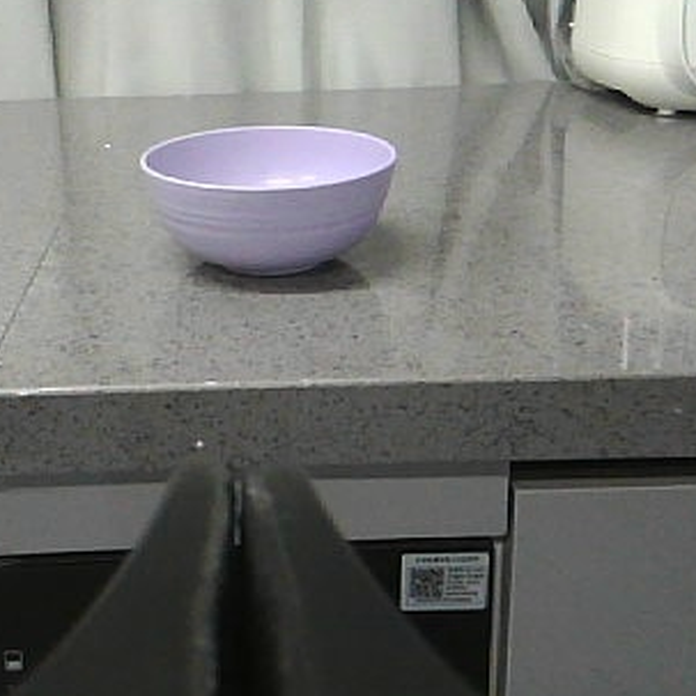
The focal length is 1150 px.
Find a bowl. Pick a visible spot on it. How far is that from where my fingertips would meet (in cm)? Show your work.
Where the fingertips would meet: pixel (240, 548), depth ≈ 12.0 cm
Bowl: pixel (265, 200), depth ≈ 53.9 cm
Ahead = object depth - fingertip depth = 53.9 - 12.0 = 41.9 cm
Right of the fingertips ≈ 1.2 cm
Down from the fingertips ≈ -5.9 cm
Total distance = √(ahead² + right² + down²) = √(41.9² + 1.2² + (-5.9)²) = 42.3 cm
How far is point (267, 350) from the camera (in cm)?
50.5
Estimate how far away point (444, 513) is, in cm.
51.2
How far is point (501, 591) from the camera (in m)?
0.53
